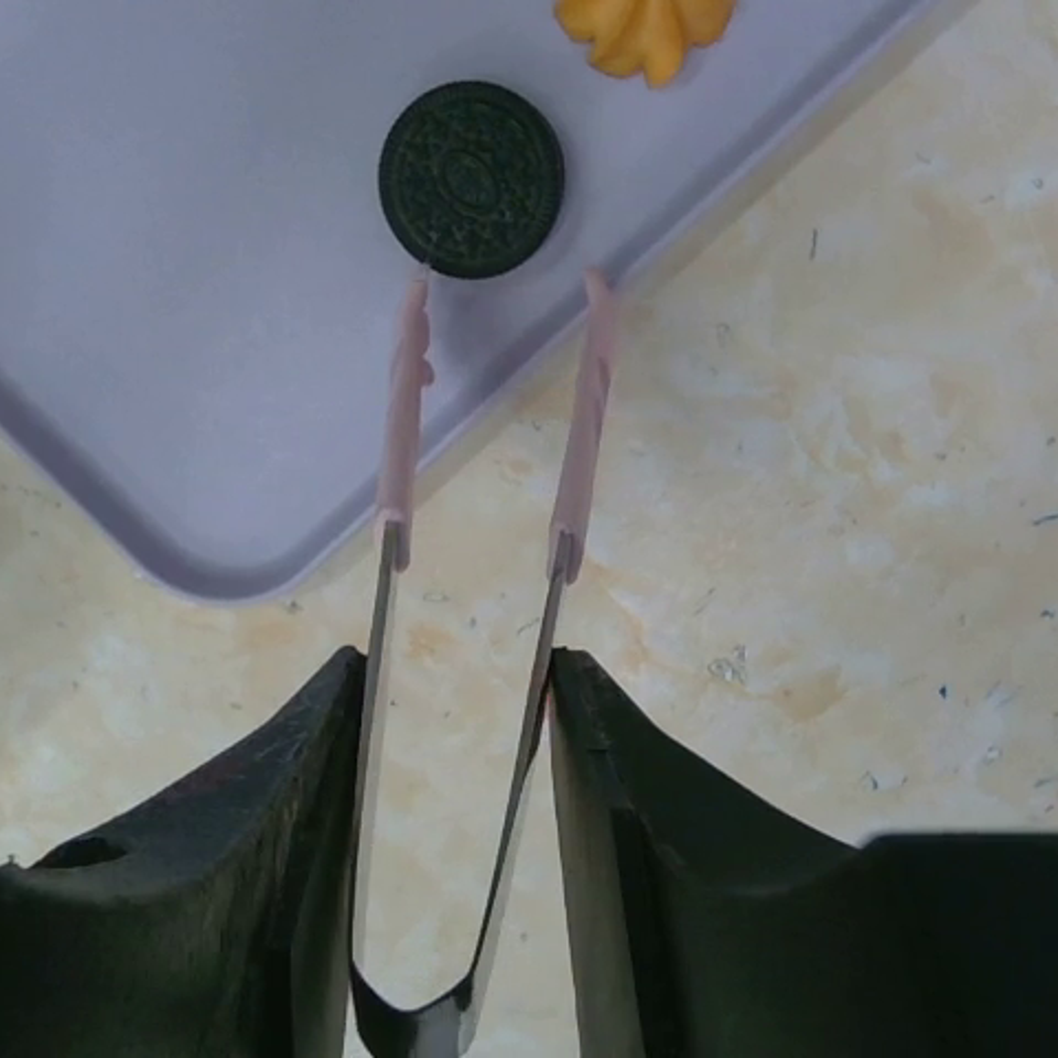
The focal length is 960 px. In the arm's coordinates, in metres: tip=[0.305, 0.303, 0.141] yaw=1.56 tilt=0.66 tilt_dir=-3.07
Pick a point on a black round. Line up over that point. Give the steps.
Black round: pixel (470, 166)
Going straight down, the gripper lands at: (502, 514)
Offset right in the image ~ -0.008 m
Offset up in the image ~ 0.090 m
Image right, in the arm's axes = (cos(yaw), sin(yaw)) = (cos(1.56), sin(1.56)) = (0.011, 1.000)
Image up, in the arm's axes = (-sin(yaw), cos(yaw)) = (-1.000, 0.011)
Move = offset right * image right + offset up * image up = -0.008 * (0.011, 1.000) + 0.090 * (-1.000, 0.011) = (-0.090, -0.007) m
Target = tip + move = (0.305, 0.303) + (-0.090, -0.007) = (0.215, 0.296) m
Distance to move = sqrt((-0.090)**2 + (-0.007)**2) = 0.090 m
Lined up to begin with (within 0.02 m)? 0.090 >= 0.02, so no
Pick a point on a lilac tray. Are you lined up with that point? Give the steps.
Lilac tray: pixel (76, 170)
Going straight down, the gripper lands at: (502, 514)
Offset right in the image ~ -0.114 m
Offset up in the image ~ 0.092 m
Image right, in the arm's axes = (cos(yaw), sin(yaw)) = (cos(1.56), sin(1.56)) = (0.011, 1.000)
Image up, in the arm's axes = (-sin(yaw), cos(yaw)) = (-1.000, 0.011)
Move = offset right * image right + offset up * image up = -0.114 * (0.011, 1.000) + 0.092 * (-1.000, 0.011) = (-0.093, -0.113) m
Target = tip + move = (0.305, 0.303) + (-0.093, -0.113) = (0.212, 0.190) m
Distance to move = sqrt((-0.093)**2 + (-0.113)**2) = 0.146 m
Lined up (within 0.02 m)? 0.146 >= 0.02, so no
